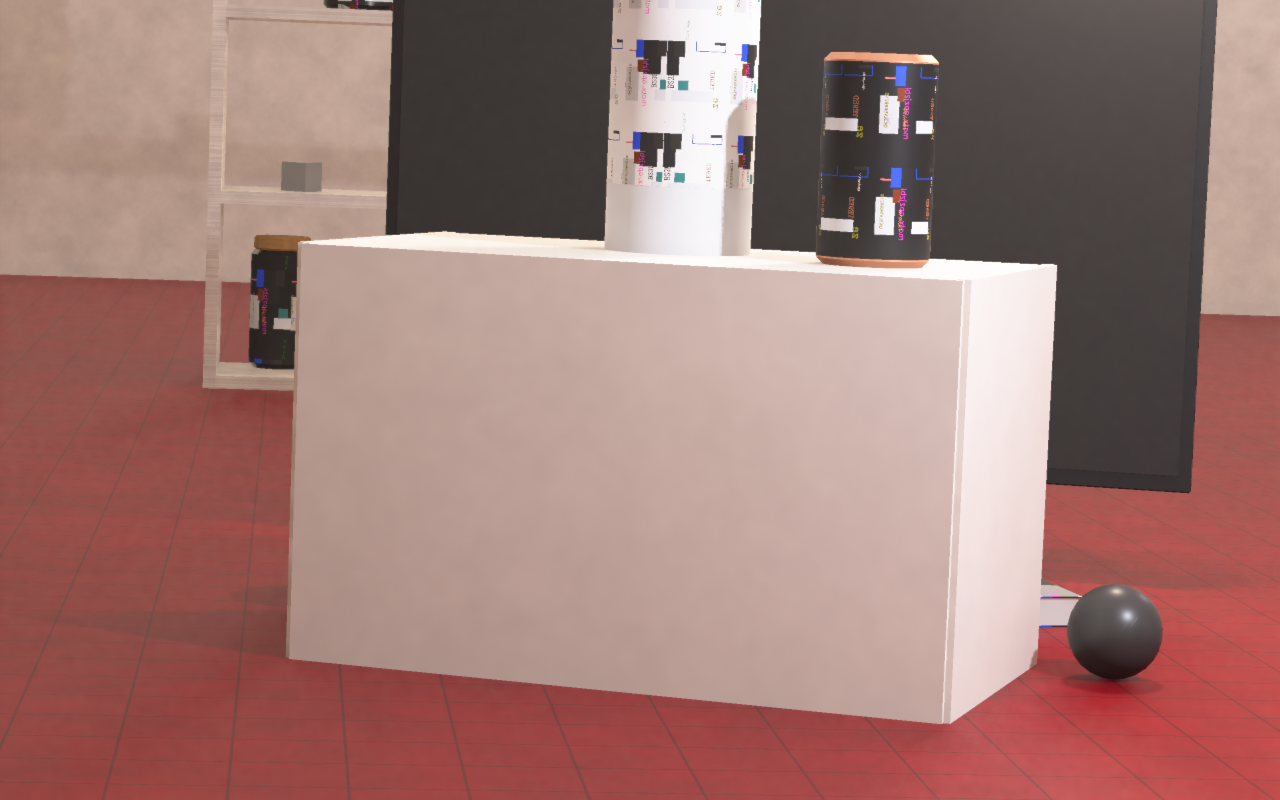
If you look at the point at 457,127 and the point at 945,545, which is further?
the point at 457,127

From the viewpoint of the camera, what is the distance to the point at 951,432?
5.990 feet

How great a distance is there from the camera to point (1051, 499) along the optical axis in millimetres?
2913

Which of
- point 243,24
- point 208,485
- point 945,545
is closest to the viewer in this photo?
point 945,545

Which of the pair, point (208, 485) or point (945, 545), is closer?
point (945, 545)

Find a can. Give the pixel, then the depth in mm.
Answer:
[877,160], 1907 mm

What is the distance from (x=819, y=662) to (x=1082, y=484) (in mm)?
585

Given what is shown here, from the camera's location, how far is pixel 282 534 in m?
2.50

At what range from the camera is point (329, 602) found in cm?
195.4

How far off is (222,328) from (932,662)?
277.2 centimetres

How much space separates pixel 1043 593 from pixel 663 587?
41.0 cm

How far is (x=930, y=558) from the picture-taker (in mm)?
1835

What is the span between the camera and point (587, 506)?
1.90 metres

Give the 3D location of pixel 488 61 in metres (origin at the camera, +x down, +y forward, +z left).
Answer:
(-0.249, 2.472, 0.112)

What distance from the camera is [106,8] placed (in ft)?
17.92

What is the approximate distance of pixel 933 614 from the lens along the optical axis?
183.7 centimetres

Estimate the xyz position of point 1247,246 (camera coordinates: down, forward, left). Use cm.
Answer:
(-26.0, 569.3, -103.0)

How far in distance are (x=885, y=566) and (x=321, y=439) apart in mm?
343
